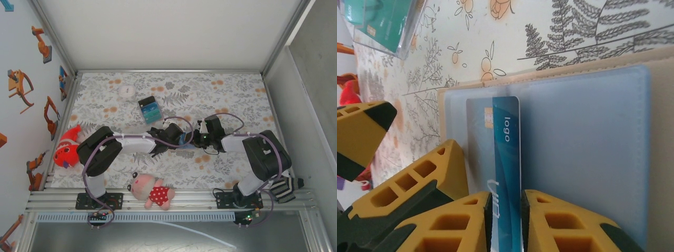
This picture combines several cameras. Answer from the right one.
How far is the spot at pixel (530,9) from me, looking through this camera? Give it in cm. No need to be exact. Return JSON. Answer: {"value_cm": 10}
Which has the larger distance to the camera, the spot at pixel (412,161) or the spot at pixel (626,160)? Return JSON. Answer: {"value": "spot at pixel (412,161)"}
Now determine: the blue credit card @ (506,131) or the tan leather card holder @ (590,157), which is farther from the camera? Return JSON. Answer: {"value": "blue credit card"}
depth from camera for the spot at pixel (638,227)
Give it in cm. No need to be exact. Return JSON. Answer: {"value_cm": 7}
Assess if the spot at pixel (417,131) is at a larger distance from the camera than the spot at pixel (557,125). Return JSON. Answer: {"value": true}
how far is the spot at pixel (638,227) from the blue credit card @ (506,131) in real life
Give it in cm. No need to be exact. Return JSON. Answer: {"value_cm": 6}
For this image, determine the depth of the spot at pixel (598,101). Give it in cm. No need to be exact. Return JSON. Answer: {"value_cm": 7}
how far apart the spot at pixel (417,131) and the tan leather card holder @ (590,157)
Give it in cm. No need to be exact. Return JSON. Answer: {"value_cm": 21}
